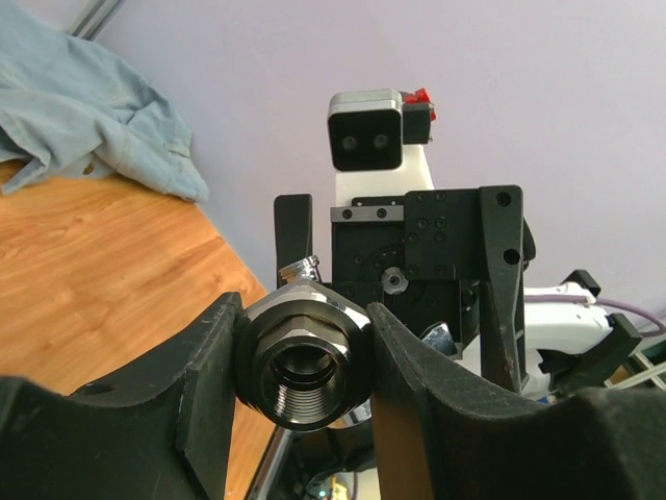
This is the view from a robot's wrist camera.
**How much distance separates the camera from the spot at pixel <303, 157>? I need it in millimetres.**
I'd estimate 804 mm.

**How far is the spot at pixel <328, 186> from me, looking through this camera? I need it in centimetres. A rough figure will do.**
That's 81 cm.

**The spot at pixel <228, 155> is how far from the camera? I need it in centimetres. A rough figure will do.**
Maybe 83 cm.

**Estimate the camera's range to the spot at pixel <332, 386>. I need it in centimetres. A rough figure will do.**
Maybe 12 cm.

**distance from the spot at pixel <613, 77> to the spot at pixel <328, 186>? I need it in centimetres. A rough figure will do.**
I'd say 47 cm.

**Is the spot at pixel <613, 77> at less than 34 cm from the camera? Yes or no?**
No.

